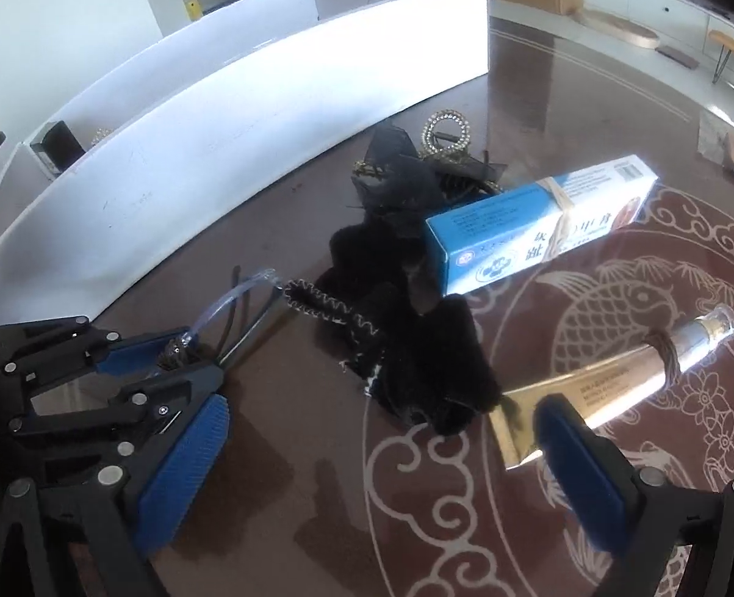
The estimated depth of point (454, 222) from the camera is 158 mm.
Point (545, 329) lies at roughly 171 mm from the camera.
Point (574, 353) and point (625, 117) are 254 mm apart.
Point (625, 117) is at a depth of 254 mm.
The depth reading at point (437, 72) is 287 mm.
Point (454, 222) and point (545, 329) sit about 71 mm from each other.
